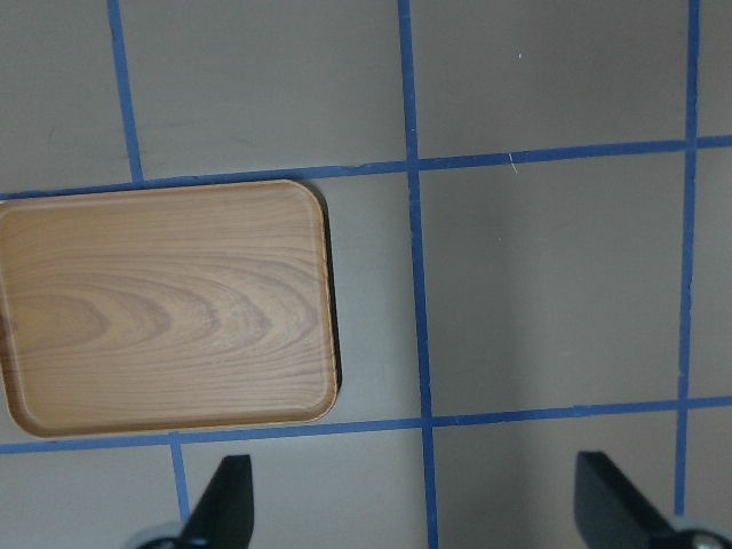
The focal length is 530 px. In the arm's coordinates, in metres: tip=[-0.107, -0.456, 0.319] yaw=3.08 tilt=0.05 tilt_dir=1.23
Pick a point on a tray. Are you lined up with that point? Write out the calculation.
Tray: at (166, 309)
Where the gripper would land: (388, 283)
Gap right in the picture: about -0.203 m
Gap up in the picture: about -0.024 m
Picture right, in the arm's axes = (cos(yaw), sin(yaw)) = (cos(3.08), sin(3.08)) = (-0.998, 0.062)
Picture up, in the arm's axes = (-sin(yaw), cos(yaw)) = (-0.062, -0.998)
Move = gap right * picture right + gap up * picture up = -0.203 * (-0.998, 0.062) + (-0.024) * (-0.062, -0.998) = (0.204, 0.011) m
Goal = tip + move = (-0.107, -0.456) + (0.204, 0.011) = (0.097, -0.445) m
Length of the move = sqrt(0.204^2 + 0.011^2) = 0.204 m
Lined up (within 0.02 m)? 0.204 >= 0.02, so no
